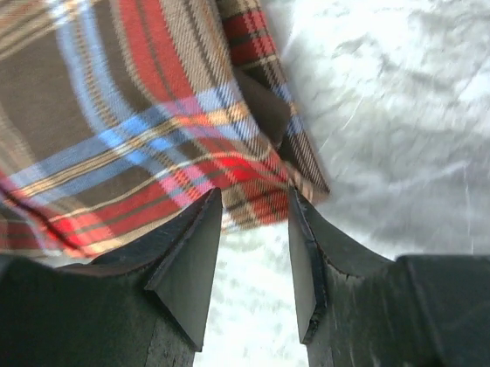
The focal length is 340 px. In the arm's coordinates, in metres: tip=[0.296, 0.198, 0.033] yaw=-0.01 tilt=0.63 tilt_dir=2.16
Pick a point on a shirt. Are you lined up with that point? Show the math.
Shirt: pixel (258, 184)
Spot straight below the gripper: (256, 194)
Error right in the picture ≈ 0.001 m
Error up in the picture ≈ 0.005 m
Picture right, in the arm's axes = (cos(yaw), sin(yaw)) = (cos(-0.01), sin(-0.01)) = (1.000, -0.010)
Picture up, in the arm's axes = (-sin(yaw), cos(yaw)) = (0.010, 1.000)
Move = error right × picture right + error up × picture up = 0.001 × (1.000, -0.010) + 0.005 × (0.010, 1.000) = (0.001, 0.005) m
Target = tip + move = (0.296, 0.198) + (0.001, 0.005) = (0.297, 0.203) m
Distance to move = √(0.001² + 0.005²) = 0.005 m
Lined up (within 0.02 m)? 0.005 < 0.02, so yes
